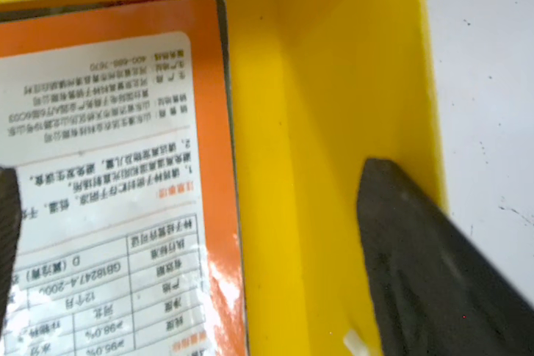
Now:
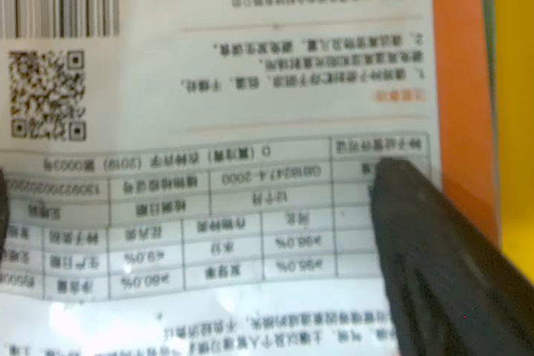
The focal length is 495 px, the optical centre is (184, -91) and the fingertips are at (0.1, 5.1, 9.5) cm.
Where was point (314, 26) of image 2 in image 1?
[111, 148]
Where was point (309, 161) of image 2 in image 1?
[111, 260]
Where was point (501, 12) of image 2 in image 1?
[240, 112]
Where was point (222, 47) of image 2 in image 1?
[38, 178]
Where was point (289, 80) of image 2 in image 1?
[92, 196]
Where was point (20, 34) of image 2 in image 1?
out of view
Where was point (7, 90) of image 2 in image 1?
out of view
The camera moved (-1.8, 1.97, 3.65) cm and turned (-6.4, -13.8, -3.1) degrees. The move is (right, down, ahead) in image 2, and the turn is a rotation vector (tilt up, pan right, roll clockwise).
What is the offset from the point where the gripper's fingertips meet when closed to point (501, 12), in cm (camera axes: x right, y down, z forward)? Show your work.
Same point in image 1: (240, 112)
Lens distortion: small
Without the rotation = (240, 112) rotated by (6.4, 13.8, 3.1) degrees = (352, 65)
Disparity in x = 352 - 501 = -149 px
Pixels from centre = 352 - 184 = 168 px
Depth = (focal length * move right - pixels from centre * move ahead) / disparity = (495 * (-1.8) - 168 * 3.65) / (-149) = (-891 - 613.2) / (-149) = -1504.2 / (-149) = 10.1 cm
Right of the camera = (x - centre x) * depth / focal length = (501 - 184) * 10.1 / 495 = 6.5 cm
Down from the camera = (y - centre y) * depth / focal length = (12 - (-91)) * 10.1 / 495 = 2.1 cm
From the fingertips = (right, down, depth) - fingertips = (6.5, 2.1, 10.1) - (0.1, 5.1, 9.5) = (6.4, -3.0, 0.6) cm
Between the fingers? no
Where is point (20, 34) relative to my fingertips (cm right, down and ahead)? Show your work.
Same point in image 1: out of view, so can't triangulate
Depth by eye: about 9.5 cm
Right of the camera: about -3.1 cm
Down from the camera: about 2.2 cm
From the fingertips = (right, down, depth) - fingertips = (-3.1, 2.2, 9.5) - (0.1, 5.1, 9.5) = (-3.2, -2.9, 0.0) cm
Between the fingers? no
